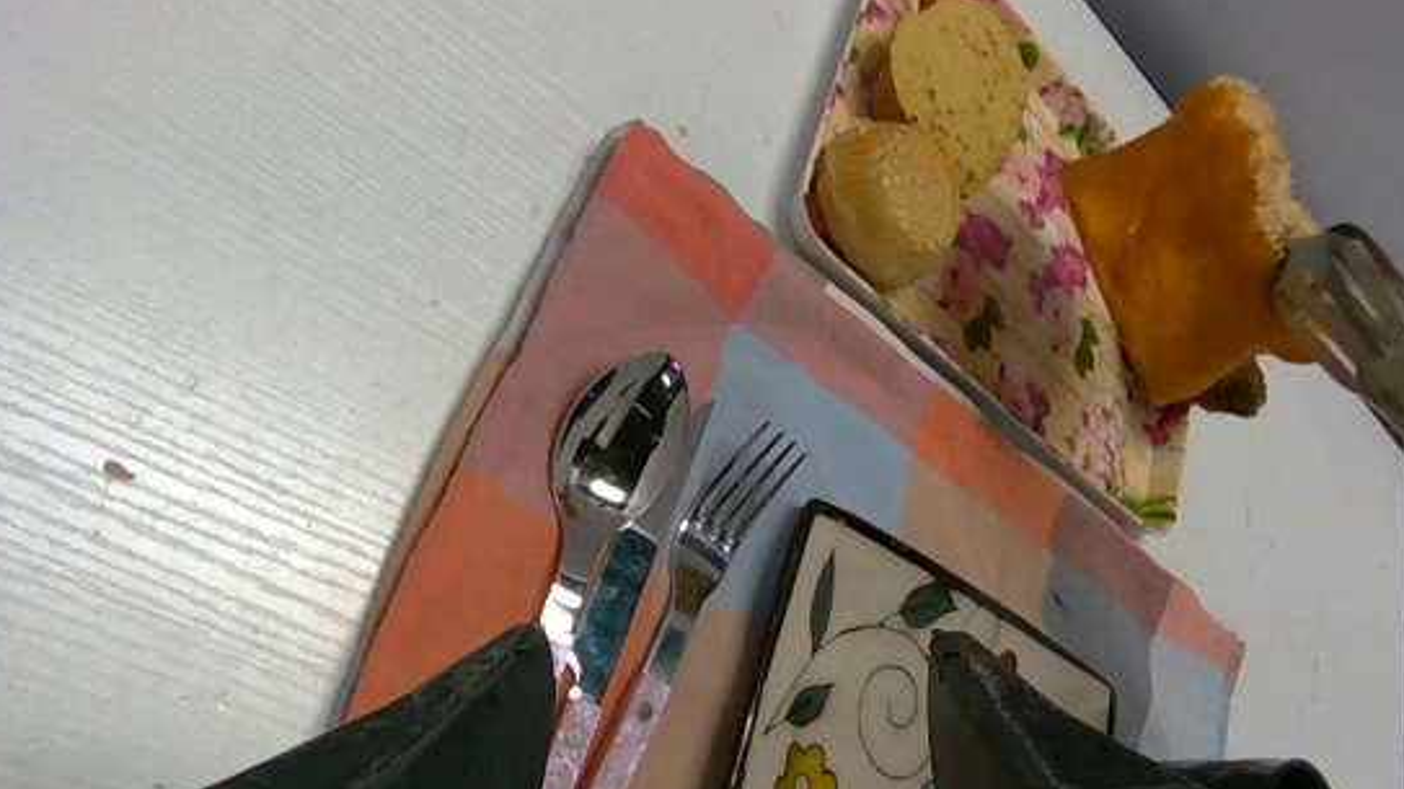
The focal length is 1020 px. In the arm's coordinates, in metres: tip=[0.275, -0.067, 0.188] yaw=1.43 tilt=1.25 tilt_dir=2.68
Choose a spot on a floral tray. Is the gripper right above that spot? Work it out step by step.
Floral tray: at (1014, 322)
Where the gripper would land: (327, 707)
Offset right in the image ≈ 0.307 m
Offset up in the image ≈ 0.204 m
Image right, in the arm's axes = (cos(yaw), sin(yaw)) = (cos(1.43), sin(1.43)) = (0.140, 0.990)
Image up, in the arm's axes = (-sin(yaw), cos(yaw)) = (-0.990, 0.140)
Move = offset right × image right + offset up × image up = 0.307 × (0.140, 0.990) + 0.204 × (-0.990, 0.140) = (-0.159, 0.332) m
Goal = tip + move = (0.275, -0.067) + (-0.159, 0.332) = (0.116, 0.265) m
Length of the move = √((-0.159)² + 0.332²) = 0.368 m
Lined up (within 0.02 m)? 0.368 ≥ 0.02, so no
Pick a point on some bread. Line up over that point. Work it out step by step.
Bread: at (952, 81)
Where the gripper would land: (327, 707)
Offset right in the image ≈ 0.229 m
Offset up in the image ≈ 0.287 m
Image right, in the arm's axes = (cos(yaw), sin(yaw)) = (cos(1.43), sin(1.43)) = (0.140, 0.990)
Image up, in the arm's axes = (-sin(yaw), cos(yaw)) = (-0.990, 0.140)
Move = offset right × image right + offset up × image up = 0.229 × (0.140, 0.990) + 0.287 × (-0.990, 0.140) = (-0.252, 0.267) m
Goal = tip + move = (0.275, -0.067) + (-0.252, 0.267) = (0.023, 0.200) m
Length of the move = √((-0.252)² + 0.267²) = 0.367 m
Lined up before the move (within 0.02 m)? 0.367 ≥ 0.02, so no
